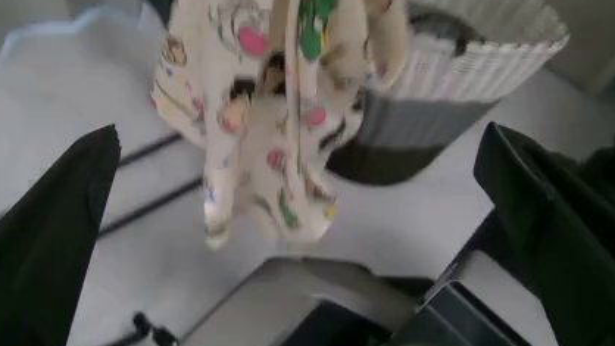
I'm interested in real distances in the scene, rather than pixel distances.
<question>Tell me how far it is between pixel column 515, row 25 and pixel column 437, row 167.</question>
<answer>15.4 in</answer>
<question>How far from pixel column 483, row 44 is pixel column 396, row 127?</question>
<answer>9.3 in</answer>
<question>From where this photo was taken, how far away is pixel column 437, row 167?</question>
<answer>50.2 in</answer>
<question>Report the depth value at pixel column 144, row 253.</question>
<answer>38.4 in</answer>
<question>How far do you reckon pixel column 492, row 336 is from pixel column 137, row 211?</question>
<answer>30.2 in</answer>
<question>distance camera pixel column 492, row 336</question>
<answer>19.4 in</answer>
